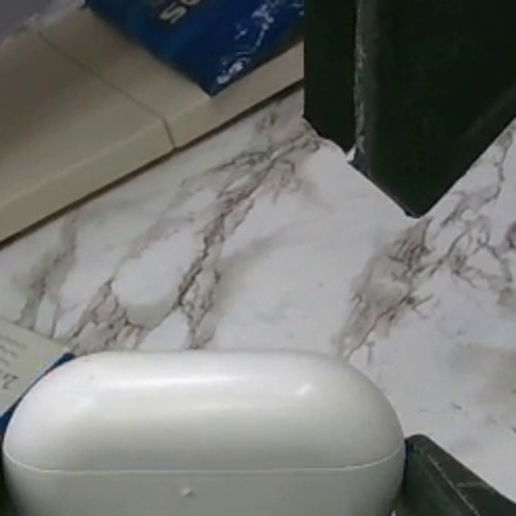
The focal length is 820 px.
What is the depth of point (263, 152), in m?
0.528
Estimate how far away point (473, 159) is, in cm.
12.8
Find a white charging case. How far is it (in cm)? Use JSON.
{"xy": [150, 460], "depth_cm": 12.5}
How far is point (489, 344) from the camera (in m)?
0.374
